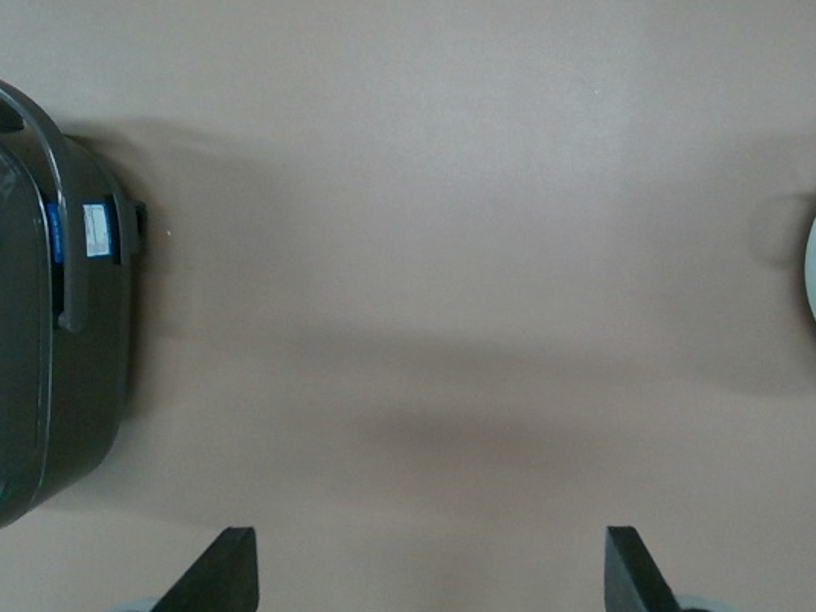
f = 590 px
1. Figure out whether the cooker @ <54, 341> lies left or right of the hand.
Left.
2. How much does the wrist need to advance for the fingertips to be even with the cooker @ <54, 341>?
0.30 metres.
